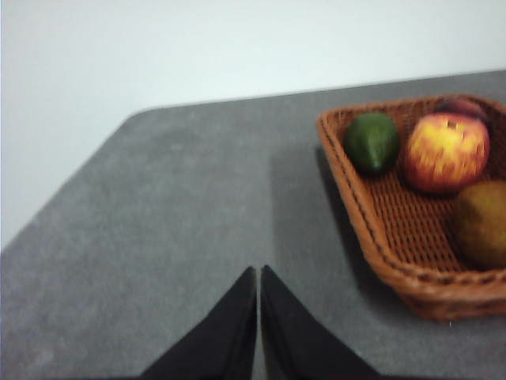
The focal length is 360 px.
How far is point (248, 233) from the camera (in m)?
0.342
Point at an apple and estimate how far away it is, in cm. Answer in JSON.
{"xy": [447, 153], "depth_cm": 30.4}
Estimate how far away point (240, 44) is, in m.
0.661
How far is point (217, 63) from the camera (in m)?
0.677
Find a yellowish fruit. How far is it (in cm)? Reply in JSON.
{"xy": [481, 224], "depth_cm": 24.2}
